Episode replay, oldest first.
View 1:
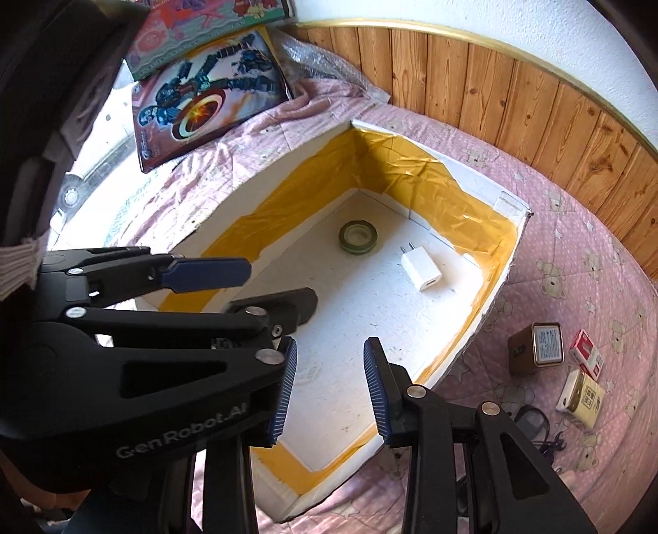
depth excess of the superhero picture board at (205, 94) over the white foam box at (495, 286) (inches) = 12.3
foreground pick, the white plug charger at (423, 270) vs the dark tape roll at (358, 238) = white plug charger
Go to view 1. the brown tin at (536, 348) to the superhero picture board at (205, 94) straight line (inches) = 31.2
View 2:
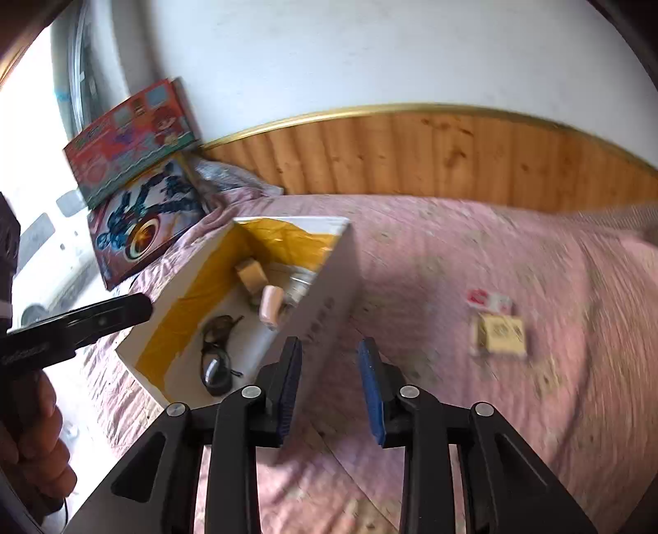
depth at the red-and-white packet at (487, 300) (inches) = 11.9
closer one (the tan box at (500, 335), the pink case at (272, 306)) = tan box
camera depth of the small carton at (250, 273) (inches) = 16.2
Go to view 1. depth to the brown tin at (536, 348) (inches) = 6.9
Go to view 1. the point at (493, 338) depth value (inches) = 9.2
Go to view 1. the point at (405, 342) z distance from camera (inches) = 9.8
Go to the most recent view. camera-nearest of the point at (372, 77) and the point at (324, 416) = point at (324, 416)
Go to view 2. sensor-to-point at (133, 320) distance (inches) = 4.7
